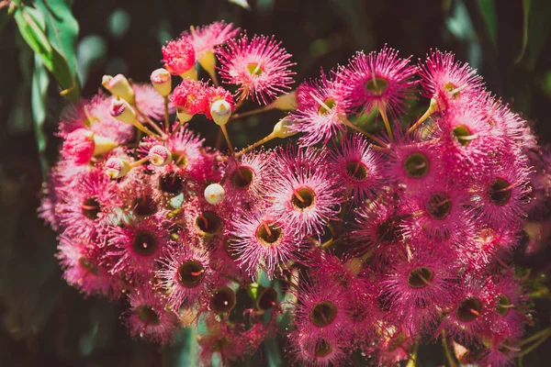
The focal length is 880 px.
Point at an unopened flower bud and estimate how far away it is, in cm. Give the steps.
Pixel: (85, 146)
Endpoints: (61, 150), (116, 142)
Size in the image = √((116 - 61)² + (150 - 142)²) = 56 px
Real size ≈ 2.4 cm
Depth = focal length × real size / size in the image = 880 × 2.4 / 56 = 37.7 cm
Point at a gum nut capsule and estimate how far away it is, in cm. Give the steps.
Pixel: (118, 87)
Endpoints: (104, 75), (134, 99)
Size in the image = √((134 - 104)² + (99 - 75)²) = 38 px
Real size ≈ 1.7 cm
Depth = focal length × real size / size in the image = 880 × 1.7 / 38 = 39.4 cm
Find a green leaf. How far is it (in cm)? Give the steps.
Pixel: (39, 109)
Endpoints: (37, 54), (44, 176)
Size in the image = √((44 - 37)² + (176 - 54)²) = 122 px
Real size ≈ 6.1 cm
Depth = focal length × real size / size in the image = 880 × 6.1 / 122 = 44.0 cm
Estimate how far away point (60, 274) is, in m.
0.499
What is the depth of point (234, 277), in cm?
38.0
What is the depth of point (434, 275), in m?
0.361
